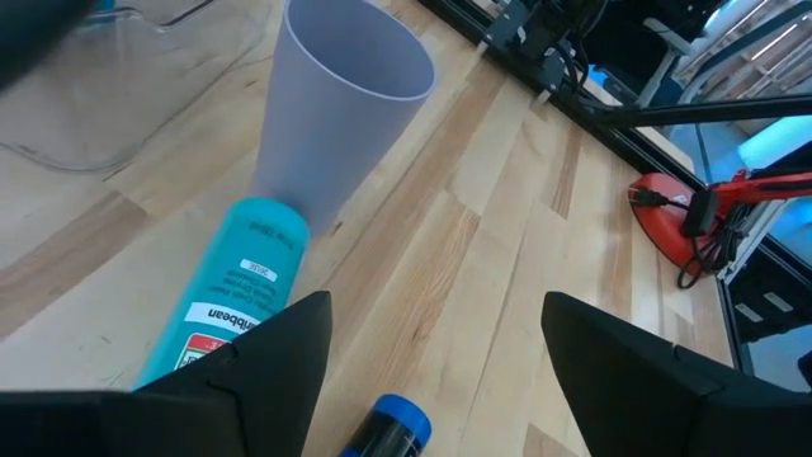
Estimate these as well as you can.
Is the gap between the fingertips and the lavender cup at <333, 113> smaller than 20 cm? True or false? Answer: True
